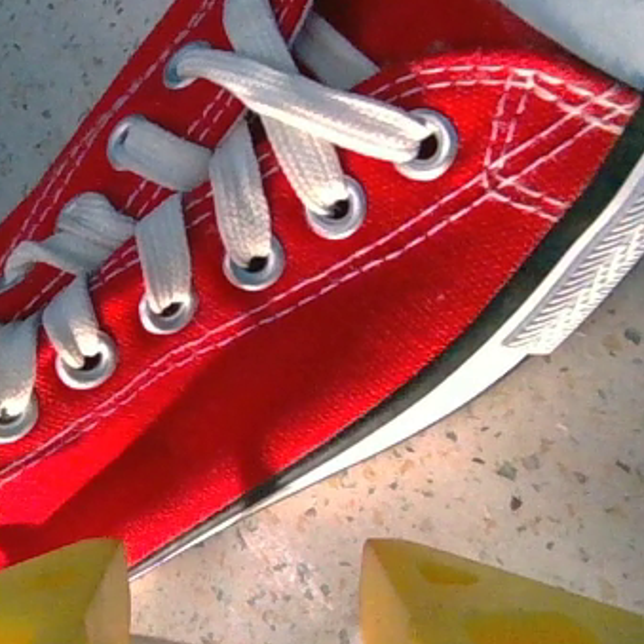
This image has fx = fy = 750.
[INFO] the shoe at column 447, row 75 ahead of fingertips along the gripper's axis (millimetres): 36
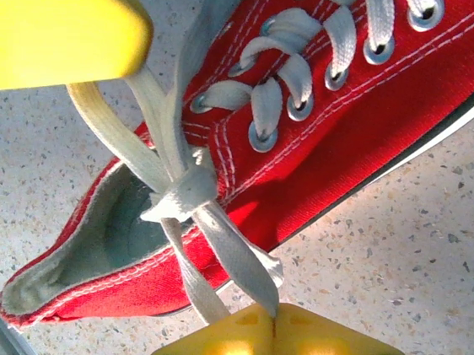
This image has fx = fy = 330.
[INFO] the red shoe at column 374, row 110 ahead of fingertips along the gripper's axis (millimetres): 38
